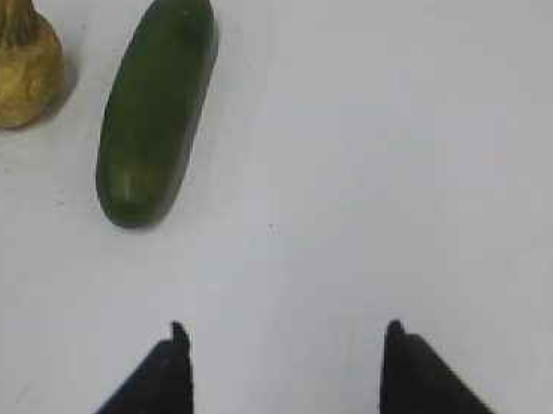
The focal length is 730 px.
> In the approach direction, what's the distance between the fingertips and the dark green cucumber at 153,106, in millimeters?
289 mm
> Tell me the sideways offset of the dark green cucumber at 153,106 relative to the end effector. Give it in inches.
2.6 in to the left
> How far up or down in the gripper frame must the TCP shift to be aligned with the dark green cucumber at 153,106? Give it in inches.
1.1 in down
